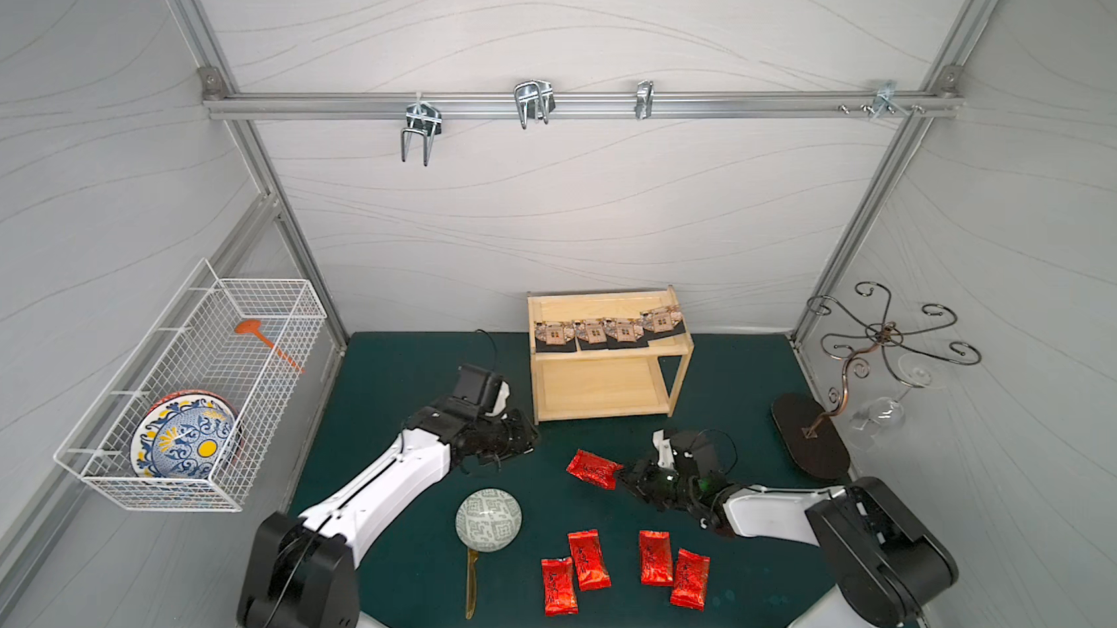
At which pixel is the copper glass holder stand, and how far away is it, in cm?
(812, 433), 102.5 cm
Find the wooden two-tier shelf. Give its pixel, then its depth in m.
(640, 382), 1.124 m
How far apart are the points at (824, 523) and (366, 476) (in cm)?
48.2
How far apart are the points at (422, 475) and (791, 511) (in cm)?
43.4
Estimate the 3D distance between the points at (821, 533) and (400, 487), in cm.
44.8
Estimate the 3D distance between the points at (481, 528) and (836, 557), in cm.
59.8
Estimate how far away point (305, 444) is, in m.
1.09
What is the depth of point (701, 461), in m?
0.74
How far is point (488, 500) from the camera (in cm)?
91.2
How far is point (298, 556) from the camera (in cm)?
48.0
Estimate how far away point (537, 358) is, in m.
0.91
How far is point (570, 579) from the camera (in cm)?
82.7
